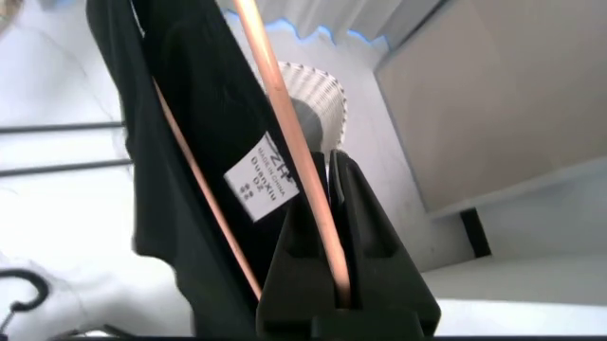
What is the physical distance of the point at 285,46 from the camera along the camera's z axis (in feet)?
4.789

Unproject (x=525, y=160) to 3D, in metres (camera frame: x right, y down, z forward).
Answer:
(0.785, -0.036, 1.065)

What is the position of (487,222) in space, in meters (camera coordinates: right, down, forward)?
(0.814, 0.226, 1.340)

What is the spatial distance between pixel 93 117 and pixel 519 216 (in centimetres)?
162.3

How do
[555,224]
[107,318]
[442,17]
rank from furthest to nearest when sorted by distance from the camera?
1. [442,17]
2. [555,224]
3. [107,318]

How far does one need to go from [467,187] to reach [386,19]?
3.002ft

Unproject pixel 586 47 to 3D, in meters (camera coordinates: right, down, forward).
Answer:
(0.849, -0.368, 0.903)

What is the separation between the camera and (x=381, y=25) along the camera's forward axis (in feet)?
5.189

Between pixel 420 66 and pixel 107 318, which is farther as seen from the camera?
pixel 420 66

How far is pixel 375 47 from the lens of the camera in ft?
5.526

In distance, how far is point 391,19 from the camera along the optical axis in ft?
5.133

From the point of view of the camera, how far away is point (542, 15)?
984 millimetres

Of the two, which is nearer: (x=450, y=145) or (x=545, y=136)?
(x=545, y=136)

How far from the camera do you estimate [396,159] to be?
57.73 inches

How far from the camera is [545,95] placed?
39.26 inches

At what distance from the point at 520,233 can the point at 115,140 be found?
156.1 cm

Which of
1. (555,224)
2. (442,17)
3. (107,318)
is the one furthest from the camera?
(442,17)

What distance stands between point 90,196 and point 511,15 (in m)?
1.552

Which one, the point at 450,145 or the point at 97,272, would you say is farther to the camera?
the point at 450,145

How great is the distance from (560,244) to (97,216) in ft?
5.161

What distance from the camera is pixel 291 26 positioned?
151.4 cm

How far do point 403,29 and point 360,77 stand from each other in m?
0.352

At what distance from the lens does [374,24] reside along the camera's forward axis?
5.170 feet
